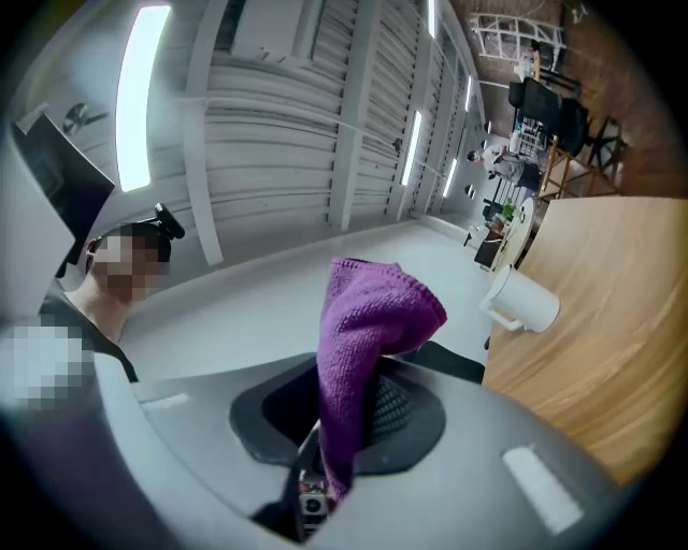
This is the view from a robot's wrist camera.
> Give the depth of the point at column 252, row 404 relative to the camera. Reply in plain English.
That's 5.6 cm.
